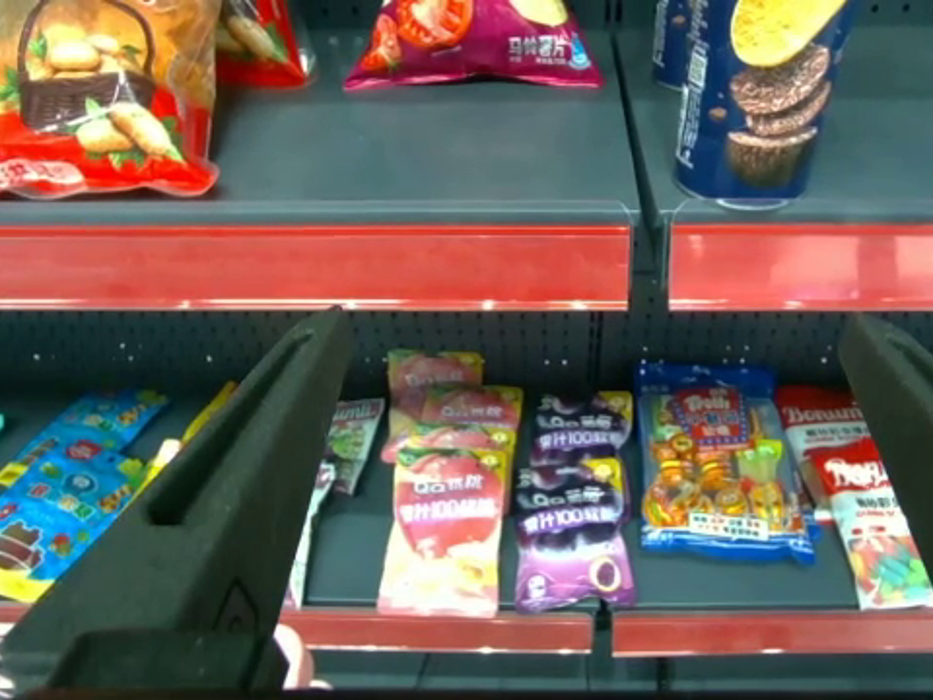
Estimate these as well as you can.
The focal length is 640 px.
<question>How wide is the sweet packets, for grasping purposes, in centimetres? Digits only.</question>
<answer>10.7</answer>
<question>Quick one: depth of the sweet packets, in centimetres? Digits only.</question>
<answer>62.7</answer>
